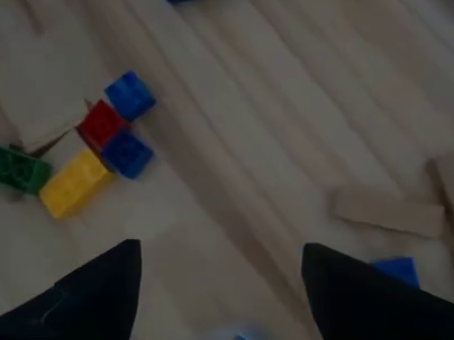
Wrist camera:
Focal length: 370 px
Prompt: If the camera were pointing due north, would the green brick near (x=10, y=167) be east or west of the yellow brick near (x=82, y=178)?
[A] west
[B] east
Response: A

Prompt: To help a person at the camera spot the green brick near (x=10, y=167), should I tell them it's left or right of the red block near (x=102, y=123)?
[A] left
[B] right
Response: A

Prompt: Which vertical rule-of-thirds line is the small blue brick near (x=129, y=95) nearer to: right or left?
[A] right
[B] left
Response: B

Prompt: If the robot kept only the right half of the image, would the small blue brick near (x=129, y=95) still be visible?
[A] yes
[B] no
Response: B

Prompt: Moving your eyes upward from the bottom of the picture, which do you hit first: the red block near (x=102, y=123) or the yellow brick near (x=82, y=178)?
[A] the yellow brick
[B] the red block
Response: A

